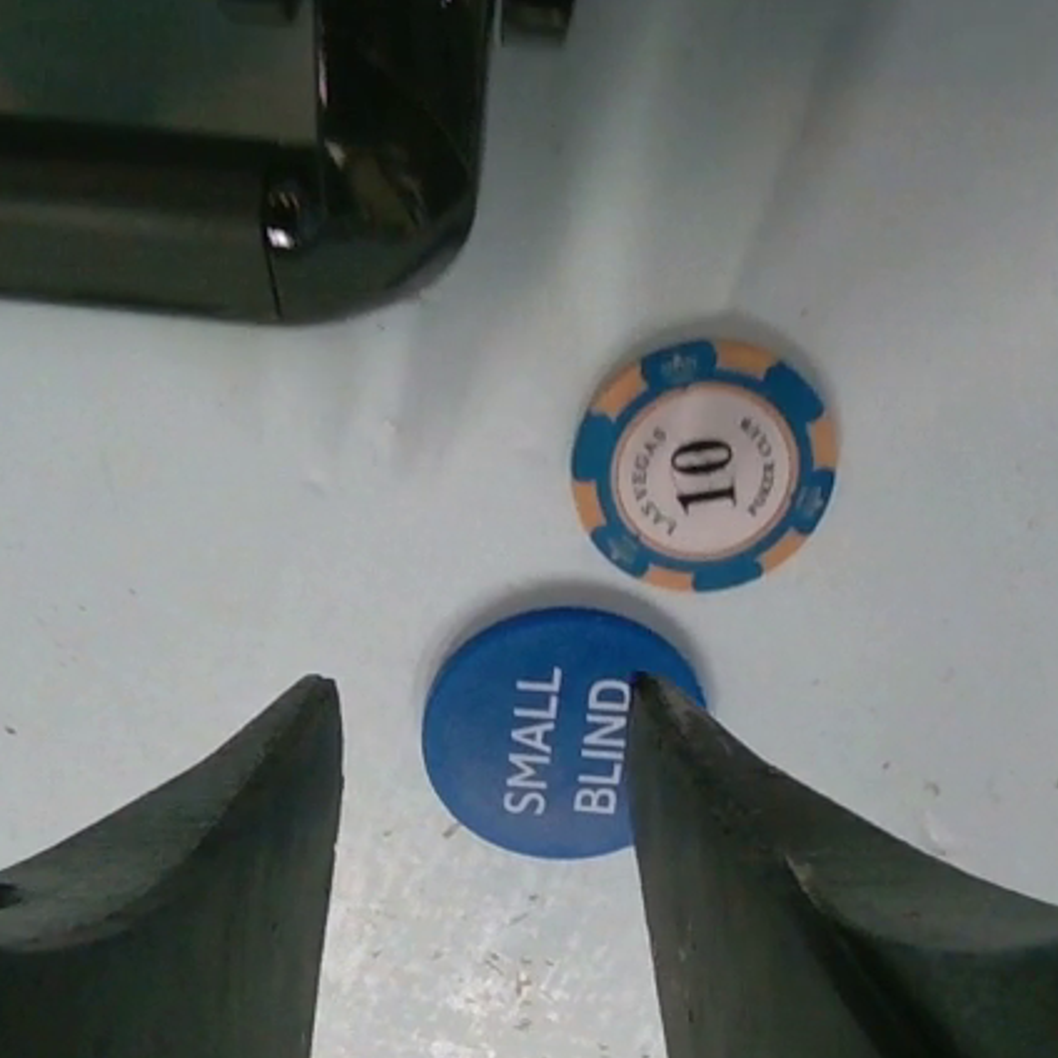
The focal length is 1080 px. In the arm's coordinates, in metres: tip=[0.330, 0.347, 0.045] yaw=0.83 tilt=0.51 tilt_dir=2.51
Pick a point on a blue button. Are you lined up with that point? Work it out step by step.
Blue button: at (532, 689)
Where the gripper would land: (493, 612)
Offset right in the image ≈ 0.007 m
Offset up in the image ≈ -0.012 m
Image right, in the arm's axes = (cos(yaw), sin(yaw)) = (cos(0.83), sin(0.83)) = (0.675, 0.738)
Image up, in the arm's axes = (-sin(yaw), cos(yaw)) = (-0.738, 0.675)
Move = offset right × image right + offset up × image up = 0.007 × (0.675, 0.738) + (-0.012) × (-0.738, 0.675) = (0.014, -0.003) m
Target = tip + move = (0.330, 0.347) + (0.014, -0.003) = (0.344, 0.344) m
Distance to move = √(0.014² + (-0.003)²) = 0.014 m
Lined up (within 0.02 m)? 0.014 < 0.02, so yes
